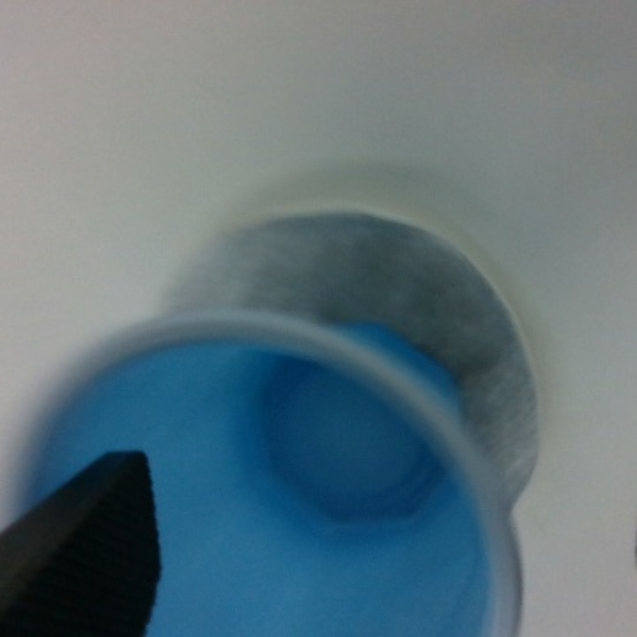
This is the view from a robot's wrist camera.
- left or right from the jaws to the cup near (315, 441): Left
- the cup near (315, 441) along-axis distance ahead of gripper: 52 millimetres
